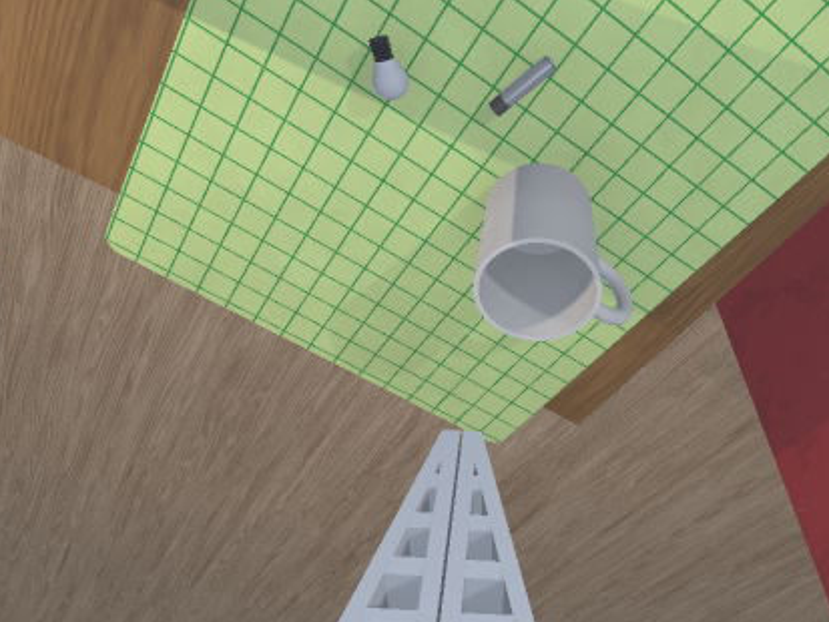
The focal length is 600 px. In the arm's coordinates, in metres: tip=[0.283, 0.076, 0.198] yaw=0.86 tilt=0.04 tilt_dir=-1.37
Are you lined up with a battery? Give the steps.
Battery: at (522, 85)
Spot straight below the gripper: (511, 96)
Offset right in the image ≈ 0.006 m
Offset up in the image ≈ 0.007 m
Image right, in the arm's axes = (cos(yaw), sin(yaw)) = (cos(0.86), sin(0.86)) = (0.652, 0.758)
Image up, in the arm's axes = (-sin(yaw), cos(yaw)) = (-0.758, 0.652)
Move = offset right × image right + offset up × image up = 0.006 × (0.652, 0.758) + 0.007 × (-0.758, 0.652) = (-0.001, 0.009) m
Goal = tip + move = (0.283, 0.076) + (-0.001, 0.009) = (0.282, 0.085) m
Distance to move = √((-0.001)² + 0.009²) = 0.009 m
Lined up (within 0.02 m)? 0.009 < 0.02, so yes
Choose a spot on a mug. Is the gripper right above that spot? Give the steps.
Mug: at (542, 273)
Spot straight below the gripper: (511, 96)
Offset right in the image ≈ 0.025 m
Offset up in the image ≈ -0.116 m
Image right, in the arm's axes = (cos(yaw), sin(yaw)) = (cos(0.86), sin(0.86)) = (0.652, 0.758)
Image up, in the arm's axes = (-sin(yaw), cos(yaw)) = (-0.758, 0.652)
Move = offset right × image right + offset up × image up = 0.025 × (0.652, 0.758) + (-0.116) × (-0.758, 0.652) = (0.104, -0.057) m
Goal = tip + move = (0.283, 0.076) + (0.104, -0.057) = (0.387, 0.019) m
Distance to move = √(0.104² + (-0.057)²) = 0.119 m
Lined up (within 0.02 m)? 0.119 ≥ 0.02, so no
